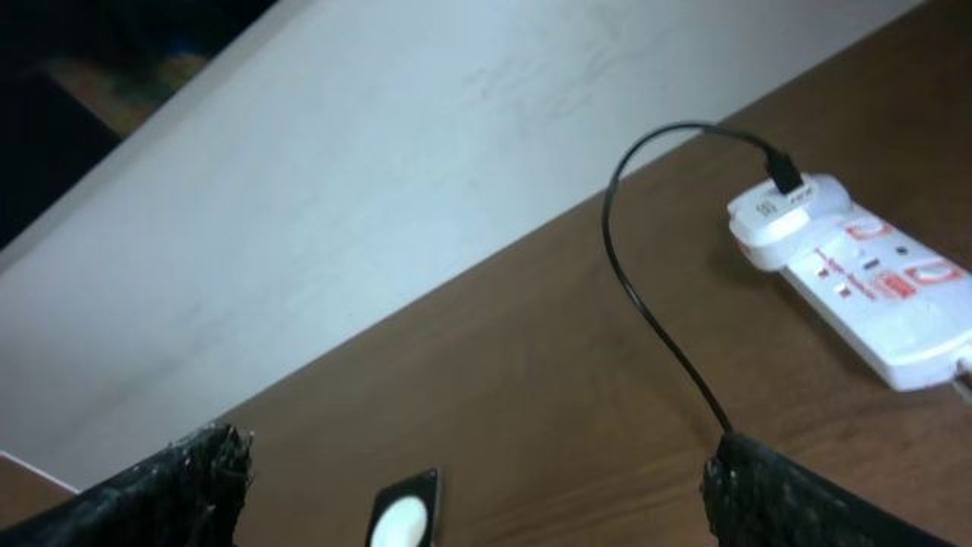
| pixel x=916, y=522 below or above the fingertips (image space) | below |
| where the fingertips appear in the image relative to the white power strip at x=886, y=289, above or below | below |
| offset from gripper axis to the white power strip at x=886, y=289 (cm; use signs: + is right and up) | [+23, -5] |
